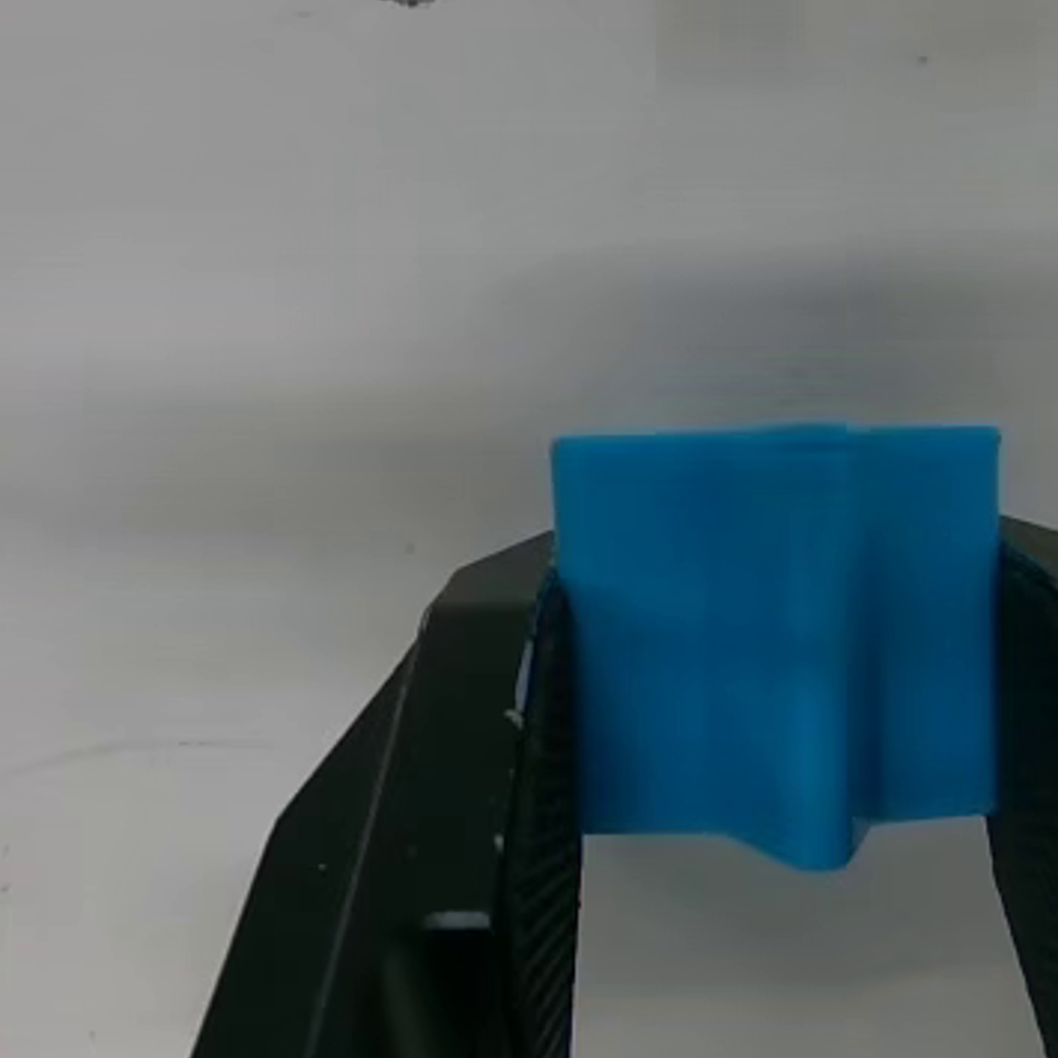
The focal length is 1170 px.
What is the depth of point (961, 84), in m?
0.100
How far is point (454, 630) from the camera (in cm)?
7.5
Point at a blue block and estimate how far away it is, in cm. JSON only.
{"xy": [776, 633], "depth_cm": 7.9}
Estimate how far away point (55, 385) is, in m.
0.098
